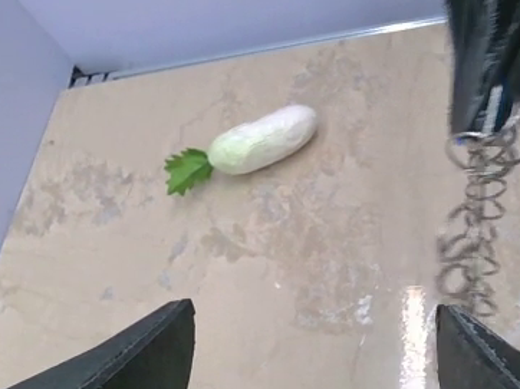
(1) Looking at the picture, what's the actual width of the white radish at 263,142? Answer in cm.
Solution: Somewhere near 4.9 cm.
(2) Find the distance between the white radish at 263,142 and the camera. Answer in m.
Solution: About 0.614 m.
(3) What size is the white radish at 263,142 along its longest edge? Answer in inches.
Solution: Somewhere around 5.0 in.
